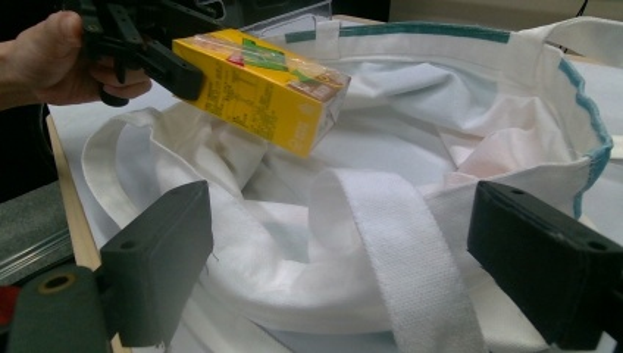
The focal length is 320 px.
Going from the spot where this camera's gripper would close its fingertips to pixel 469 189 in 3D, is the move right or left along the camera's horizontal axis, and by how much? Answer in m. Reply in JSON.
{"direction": "right", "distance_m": 0.042}

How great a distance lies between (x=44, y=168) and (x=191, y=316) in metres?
1.320

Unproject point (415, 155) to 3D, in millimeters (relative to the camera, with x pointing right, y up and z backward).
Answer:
(84, 17, -259)

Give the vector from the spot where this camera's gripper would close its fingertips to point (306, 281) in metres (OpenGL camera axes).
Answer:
(-0.011, -0.038, -0.021)

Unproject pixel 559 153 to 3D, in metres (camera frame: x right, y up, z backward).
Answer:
(0.124, 0.011, -0.158)

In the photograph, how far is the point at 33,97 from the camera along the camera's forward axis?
0.281 m

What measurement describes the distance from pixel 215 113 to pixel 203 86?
1.9 centimetres

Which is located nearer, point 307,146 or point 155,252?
point 155,252

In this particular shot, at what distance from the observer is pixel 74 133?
1.231 ft

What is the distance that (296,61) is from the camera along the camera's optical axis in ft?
0.757

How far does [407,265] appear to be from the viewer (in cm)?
8.8

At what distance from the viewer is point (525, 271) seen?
7.2cm

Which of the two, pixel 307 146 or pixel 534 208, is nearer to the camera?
pixel 534 208

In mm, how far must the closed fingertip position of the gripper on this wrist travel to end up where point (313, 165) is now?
149

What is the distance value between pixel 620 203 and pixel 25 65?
1.435 feet

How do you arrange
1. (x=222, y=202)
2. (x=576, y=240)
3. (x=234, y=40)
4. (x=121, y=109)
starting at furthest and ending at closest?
(x=121, y=109)
(x=234, y=40)
(x=222, y=202)
(x=576, y=240)

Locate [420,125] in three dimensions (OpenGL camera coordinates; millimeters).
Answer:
(93, 43, -269)

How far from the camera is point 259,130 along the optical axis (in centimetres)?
20.4

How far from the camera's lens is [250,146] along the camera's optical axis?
10.12 inches

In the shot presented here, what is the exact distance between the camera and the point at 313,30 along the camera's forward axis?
305 mm

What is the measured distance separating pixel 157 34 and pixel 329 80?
159 mm

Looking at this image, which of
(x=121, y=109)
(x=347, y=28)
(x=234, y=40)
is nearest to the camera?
(x=234, y=40)

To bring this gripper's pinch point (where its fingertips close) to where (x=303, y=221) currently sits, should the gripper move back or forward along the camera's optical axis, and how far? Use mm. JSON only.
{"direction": "forward", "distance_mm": 82}

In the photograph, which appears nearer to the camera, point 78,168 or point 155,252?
point 155,252

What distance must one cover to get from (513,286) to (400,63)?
240 mm

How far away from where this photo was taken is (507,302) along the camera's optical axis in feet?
0.516

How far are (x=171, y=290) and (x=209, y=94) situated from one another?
0.528ft
